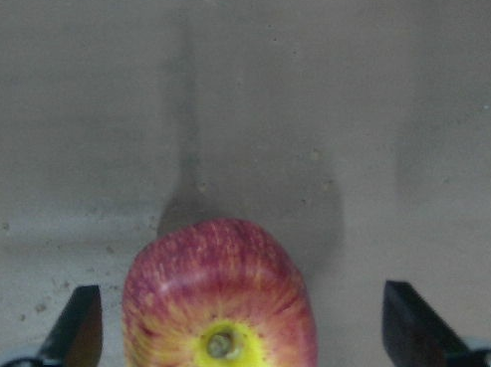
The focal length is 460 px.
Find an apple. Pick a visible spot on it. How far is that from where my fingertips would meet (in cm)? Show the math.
Where the fingertips would meet: at (240, 298), depth ~ 16.0 cm
Apple: at (215, 292), depth ~ 12.9 cm
Ahead = object depth - fingertip depth = 12.9 - 16.0 = -3.1 cm
Right of the fingertips ~ -0.9 cm
Down from the fingertips ~ -1.3 cm
Total distance = sqrt(ahead**2 + right**2 + down**2) = sqrt((-3.1)**2 + (-0.9)**2 + (-1.3)**2) = 3.5 cm
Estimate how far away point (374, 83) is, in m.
0.18
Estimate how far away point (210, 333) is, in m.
0.13
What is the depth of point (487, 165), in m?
0.18
